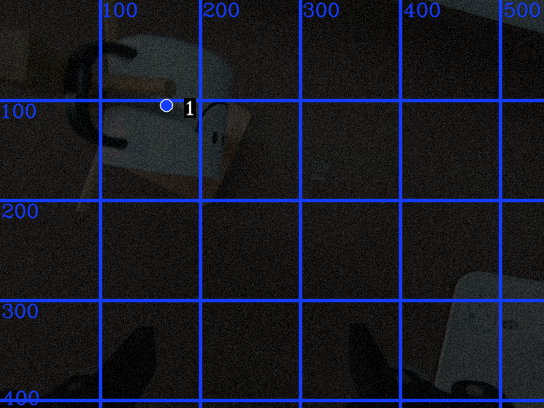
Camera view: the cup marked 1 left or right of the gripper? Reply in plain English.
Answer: Horizontally, the cup marked 1 is offset from the gripper to the left.
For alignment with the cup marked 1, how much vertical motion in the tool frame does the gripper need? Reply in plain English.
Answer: The up/down offset of the cup marked 1 from the tool axis, in the gripper's own frame, is 12.4 cm up.
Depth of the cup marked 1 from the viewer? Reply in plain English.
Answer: The scene depth at the cup marked 1 is 21.5 cm.
